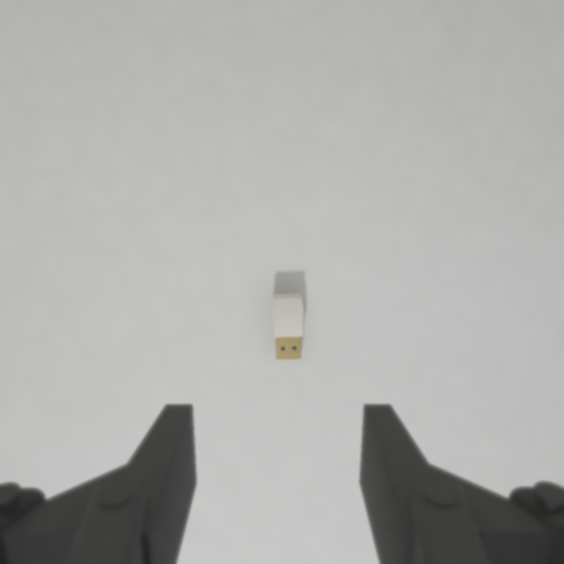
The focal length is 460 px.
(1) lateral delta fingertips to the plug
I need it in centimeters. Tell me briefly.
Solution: About 0.5 centimeters to the right, I think.
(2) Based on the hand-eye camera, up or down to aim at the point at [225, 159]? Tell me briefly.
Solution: The answer is up.
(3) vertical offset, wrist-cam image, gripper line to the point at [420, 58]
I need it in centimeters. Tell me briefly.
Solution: 9.3 centimeters up.
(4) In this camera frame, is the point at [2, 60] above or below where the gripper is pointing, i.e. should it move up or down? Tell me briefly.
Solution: Up, in the camera frame.
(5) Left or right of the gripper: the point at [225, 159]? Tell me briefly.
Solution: The point at [225, 159]? left.
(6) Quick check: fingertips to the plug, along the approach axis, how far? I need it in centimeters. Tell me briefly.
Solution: Still 11.7 centimeters.
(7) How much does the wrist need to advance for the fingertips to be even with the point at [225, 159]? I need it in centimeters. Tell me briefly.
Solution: 12.3 centimeters.
